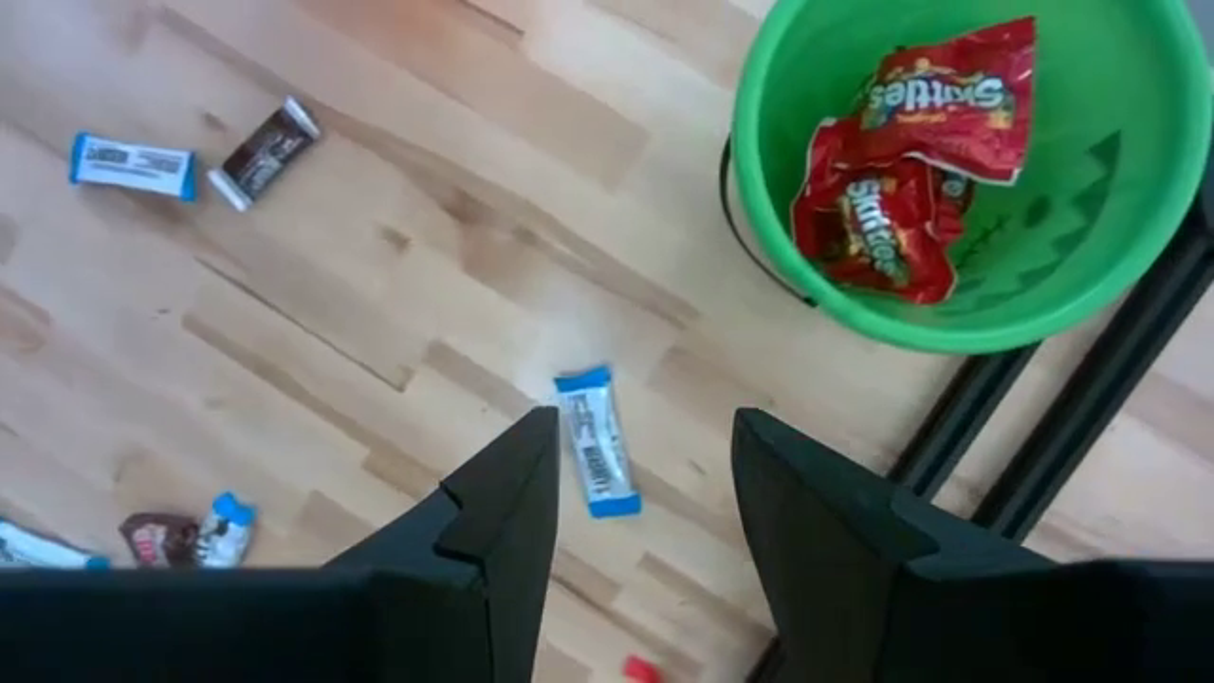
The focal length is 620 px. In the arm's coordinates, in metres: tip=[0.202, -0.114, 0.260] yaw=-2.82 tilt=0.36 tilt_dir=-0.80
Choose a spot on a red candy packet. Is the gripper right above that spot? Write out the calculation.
Red candy packet: pixel (945, 110)
Going straight down, the gripper lands at: (693, 350)
Gap right in the picture ~ 0.111 m
Gap up in the picture ~ 0.111 m
Picture right, in the arm's axes = (cos(yaw), sin(yaw)) = (cos(-2.82), sin(-2.82)) = (-0.949, -0.316)
Picture up, in the arm's axes = (-sin(yaw), cos(yaw)) = (0.316, -0.949)
Move = gap right * picture right + gap up * picture up = 0.111 * (-0.949, -0.316) + 0.111 * (0.316, -0.949) = (-0.070, -0.140) m
Goal = tip + move = (0.202, -0.114) + (-0.070, -0.140) = (0.132, -0.254) m
Distance to move = sqrt((-0.070)**2 + (-0.140)**2) = 0.157 m
Lined up (within 0.02 m)? 0.157 >= 0.02, so no
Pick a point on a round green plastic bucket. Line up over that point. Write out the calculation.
Round green plastic bucket: pixel (1068, 234)
Going straight down, the gripper lands at: (693, 350)
Gap right in the picture ~ 0.159 m
Gap up in the picture ~ 0.056 m
Picture right, in the arm's axes = (cos(yaw), sin(yaw)) = (cos(-2.82), sin(-2.82)) = (-0.949, -0.316)
Picture up, in the arm's axes = (-sin(yaw), cos(yaw)) = (0.316, -0.949)
Move = gap right * picture right + gap up * picture up = 0.159 * (-0.949, -0.316) + 0.056 * (0.316, -0.949) = (-0.133, -0.103) m
Goal = tip + move = (0.202, -0.114) + (-0.133, -0.103) = (0.069, -0.217) m
Distance to move = sqrt((-0.133)**2 + (-0.103)**2) = 0.168 m
Lined up before moving (within 0.02 m)? 0.168 >= 0.02, so no
